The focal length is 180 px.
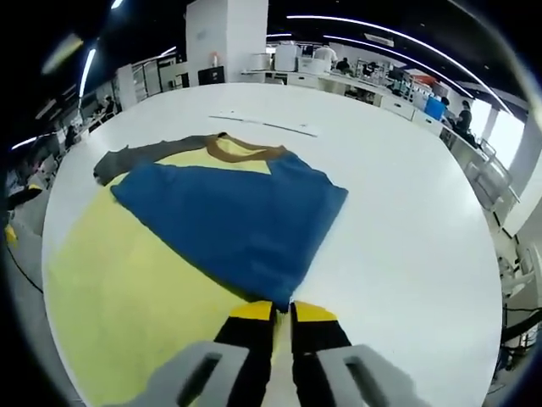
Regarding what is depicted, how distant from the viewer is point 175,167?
0.222 metres

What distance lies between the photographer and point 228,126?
1.083 feet

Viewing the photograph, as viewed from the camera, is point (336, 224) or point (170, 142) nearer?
point (336, 224)

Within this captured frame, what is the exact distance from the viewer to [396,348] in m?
0.094

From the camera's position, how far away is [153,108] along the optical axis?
0.588 m

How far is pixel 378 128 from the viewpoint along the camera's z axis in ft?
1.244

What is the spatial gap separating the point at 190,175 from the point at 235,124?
196 millimetres

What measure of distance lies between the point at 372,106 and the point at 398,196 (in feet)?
1.965

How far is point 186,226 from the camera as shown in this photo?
0.160m

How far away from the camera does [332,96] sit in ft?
1.910

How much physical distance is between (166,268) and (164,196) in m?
0.096

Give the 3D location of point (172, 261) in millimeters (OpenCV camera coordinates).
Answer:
(-96, 40, 136)

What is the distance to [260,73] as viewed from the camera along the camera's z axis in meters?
2.144

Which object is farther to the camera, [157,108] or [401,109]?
[401,109]

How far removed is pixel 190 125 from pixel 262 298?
0.413 metres

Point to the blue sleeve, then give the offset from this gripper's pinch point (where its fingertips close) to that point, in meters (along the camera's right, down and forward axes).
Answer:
(237, 215), offset (-0.052, -0.056, 0.042)

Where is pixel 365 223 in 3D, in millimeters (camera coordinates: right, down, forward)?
(94, 7, 179)

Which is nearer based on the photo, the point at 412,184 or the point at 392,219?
the point at 392,219
